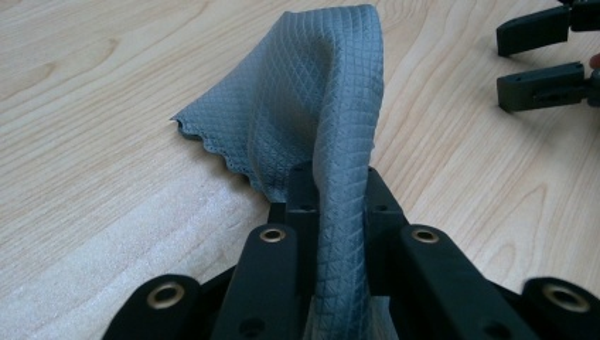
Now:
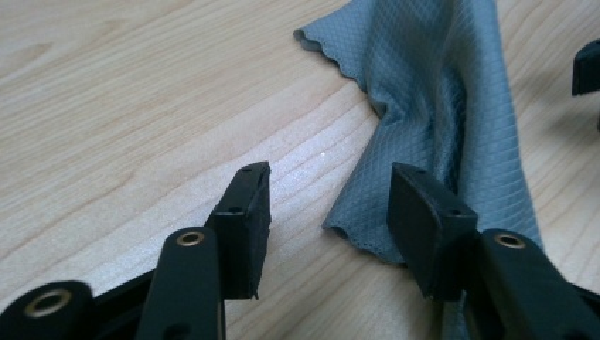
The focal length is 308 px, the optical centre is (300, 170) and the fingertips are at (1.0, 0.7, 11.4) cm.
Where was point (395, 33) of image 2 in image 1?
[279, 113]
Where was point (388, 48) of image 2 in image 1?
[276, 133]
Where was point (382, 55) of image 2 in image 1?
[270, 143]
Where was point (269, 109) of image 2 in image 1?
[133, 226]
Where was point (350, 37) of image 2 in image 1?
[233, 123]
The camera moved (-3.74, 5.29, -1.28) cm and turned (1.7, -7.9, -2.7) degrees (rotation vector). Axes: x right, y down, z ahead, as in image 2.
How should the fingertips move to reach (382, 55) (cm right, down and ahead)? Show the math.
In image 1: (270, 143)
Lens distortion: small
Without the rotation = (270, 143) rotated by (-1.7, 7.9, 2.7) degrees = (314, 152)
Shift in y = 152 - 55 = 97 px
Pixels from centre = 152 - 170 = -18 px
Depth = (focal length * move down - pixels from centre * move ahead) / shift = (308 * 5.29 - (-18) * (-1.28)) / 97 = (1629.32 - 23.04) / 97 = 1606.28 / 97 = 16.6 cm
Right of the camera = (x - centre x) * depth / focal length = (382 - 300) * 16.6 / 308 = 4.4 cm
Down from the camera = (y - centre y) * depth / focal length = (55 - 170) * 16.6 / 308 = -6.2 cm
Offset = (right, down, depth) - fingertips = (4.4, -6.2, 16.6) - (1.0, 0.7, 11.4) = (3.4, -6.9, 5.2) cm
If I closed now, would that point be between the fingertips? no
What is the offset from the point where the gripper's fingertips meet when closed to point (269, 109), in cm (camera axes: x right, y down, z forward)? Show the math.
In image 1: (133, 226)
Lens distortion: small
Without the rotation = (133, 226) rotated by (-1.7, 7.9, 2.7) degrees = (181, 225)
Shift in y = 225 - 109 = 116 px
Pixels from centre = 225 - 170 = 55 px
Depth = (focal length * move down - pixels from centre * move ahead) / shift = (308 * 5.29 - 55 * (-1.28)) / 116 = (1629.32 - (-70.4)) / 116 = 1699.72 / 116 = 14.7 cm
Right of the camera = (x - centre x) * depth / focal length = (269 - 300) * 14.7 / 308 = -1.5 cm
Down from the camera = (y - centre y) * depth / focal length = (109 - 170) * 14.7 / 308 = -2.9 cm
Offset = (right, down, depth) - fingertips = (-1.5, -2.9, 14.7) - (1.0, 0.7, 11.4) = (-2.5, -3.6, 3.3) cm
If I closed now, would that point be between the fingertips? no
